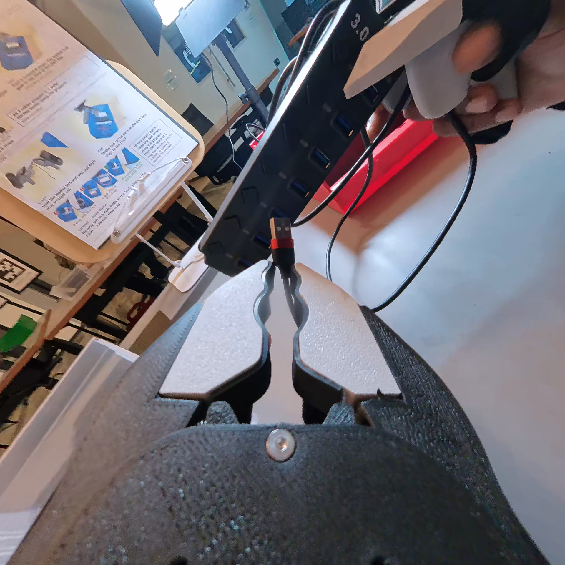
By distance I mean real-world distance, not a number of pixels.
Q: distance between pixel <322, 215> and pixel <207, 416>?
35 centimeters
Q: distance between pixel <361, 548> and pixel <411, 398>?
4 centimeters
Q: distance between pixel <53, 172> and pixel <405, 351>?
57 centimeters
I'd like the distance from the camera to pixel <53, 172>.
40 centimeters
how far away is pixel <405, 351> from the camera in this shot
8 centimeters
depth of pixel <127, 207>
44 centimeters
